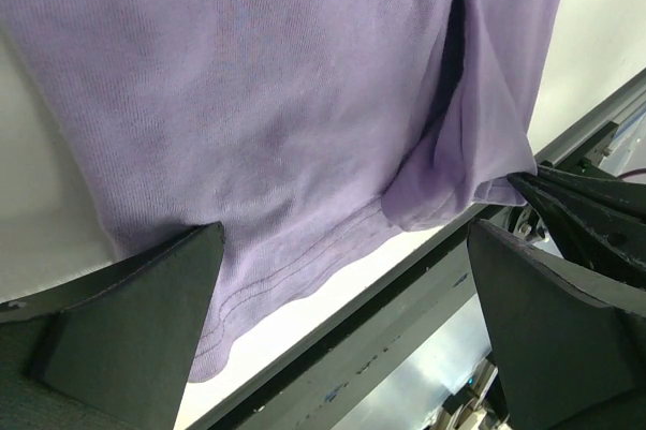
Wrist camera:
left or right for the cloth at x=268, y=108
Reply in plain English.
Measured against the claw, the cloth at x=268, y=108 lies left.
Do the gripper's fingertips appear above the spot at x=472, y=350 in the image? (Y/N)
Y.
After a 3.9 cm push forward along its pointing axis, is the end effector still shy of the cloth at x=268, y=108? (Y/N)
N.
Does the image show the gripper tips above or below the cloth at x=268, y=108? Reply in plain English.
The gripper tips appear below the cloth at x=268, y=108 in the image.
